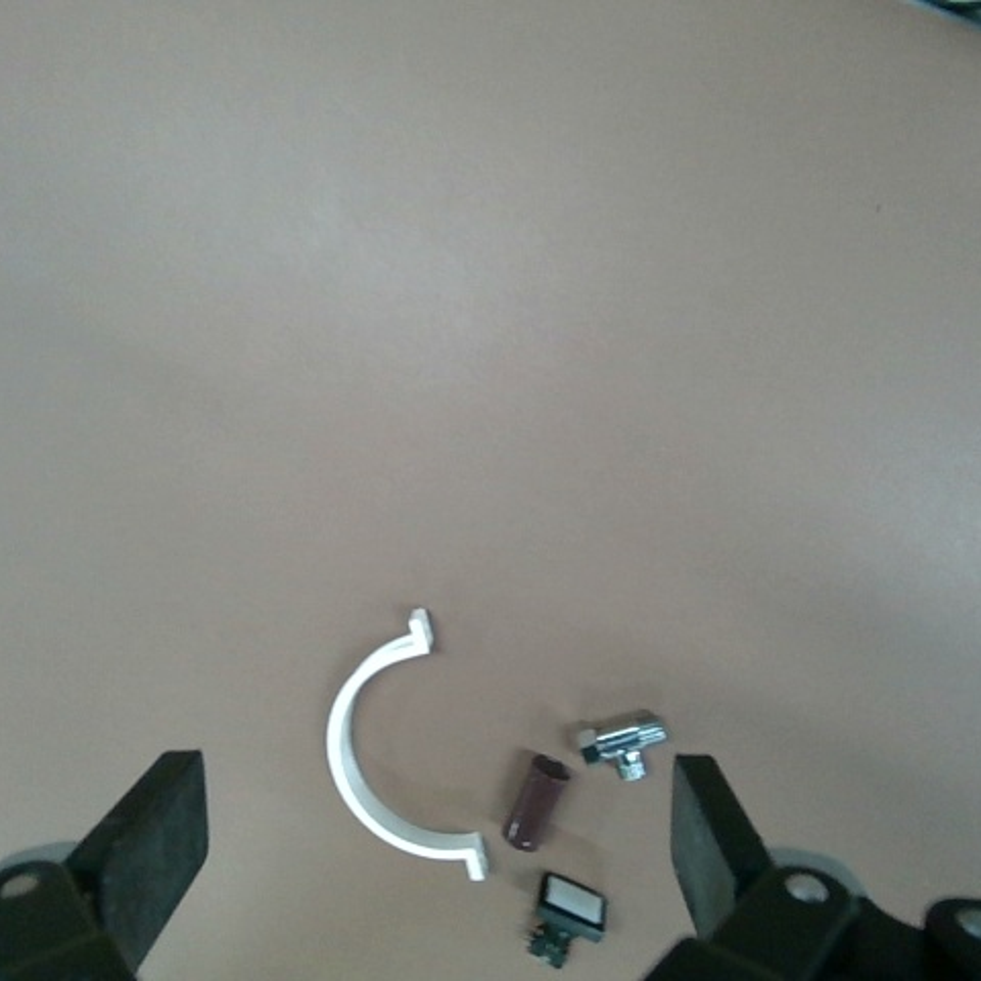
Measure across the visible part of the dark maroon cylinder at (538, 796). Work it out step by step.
Actual size: about 6.6 cm
Endpoints: (516, 847), (555, 759)
Size in the image = sqrt((555 - 516)^2 + (847 - 759)^2) = 96 px
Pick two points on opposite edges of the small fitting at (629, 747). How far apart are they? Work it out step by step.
Actual size: about 5.9 cm
Endpoints: (585, 761), (667, 737)
Size in the image = sqrt((667 - 585)^2 + (761 - 737)^2) = 85 px
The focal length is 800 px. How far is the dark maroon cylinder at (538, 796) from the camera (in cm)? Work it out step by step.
Distance = focal length * actual size / size in the image = 800 * 6.6 / 96 = 55.0 cm
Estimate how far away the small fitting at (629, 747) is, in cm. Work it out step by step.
Distance = focal length * actual size / size in the image = 800 * 5.9 / 85 = 55.5 cm
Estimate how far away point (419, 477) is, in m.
0.56
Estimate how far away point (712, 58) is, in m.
0.51
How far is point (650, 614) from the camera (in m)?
0.55
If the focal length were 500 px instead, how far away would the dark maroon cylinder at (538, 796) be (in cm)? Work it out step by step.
Distance = focal length * actual size / size in the image = 500 * 6.6 / 96 = 34.4 cm
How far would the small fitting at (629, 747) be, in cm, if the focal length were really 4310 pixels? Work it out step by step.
Distance = focal length * actual size / size in the image = 4310 * 5.9 / 85 = 299.2 cm
